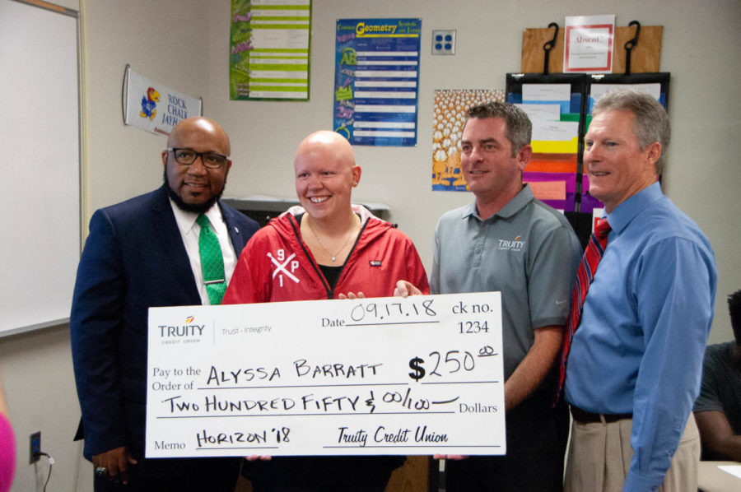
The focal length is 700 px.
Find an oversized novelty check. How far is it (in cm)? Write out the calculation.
Pixel: (328, 378)
Edge pixels: (148, 383), (501, 371)
Span in pixels = sqrt((501 - 148)**2 + (383 - 371)**2) = 353 px
Real span ~ 75.3 cm
Distance = focal length * real span / span in pixels = 700 * 75.3 / 353 = 149.3 cm
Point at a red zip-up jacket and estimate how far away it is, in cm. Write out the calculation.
Pixel: (302, 272)
Edge pixels: (235, 269), (417, 257)
Span in pixels = sqrt((417 - 235)**2 + (269 - 257)**2) = 182 px
Real span ~ 43.1 cm
Distance = focal length * real span / span in pixels = 700 * 43.1 / 182 = 165.8 cm
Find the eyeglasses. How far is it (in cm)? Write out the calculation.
Pixel: (193, 155)
Edge pixels: (167, 150), (228, 160)
Span in pixels = sqrt((228 - 167)**2 + (160 - 150)**2) = 62 px
Real span ~ 16.0 cm
Distance = focal length * real span / span in pixels = 700 * 16.0 / 62 = 180.6 cm
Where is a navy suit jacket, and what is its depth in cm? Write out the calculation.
Pixel: (122, 305)
Edge pixels: (87, 456), (164, 189)
Span in pixels = sqrt((164 - 87)**2 + (456 - 189)**2) = 278 px
Real span ~ 68.5 cm
Distance = focal length * real span / span in pixels = 700 * 68.5 / 278 = 172.5 cm
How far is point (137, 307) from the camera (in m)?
1.734
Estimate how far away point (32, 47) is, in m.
2.208
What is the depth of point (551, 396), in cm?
175.0
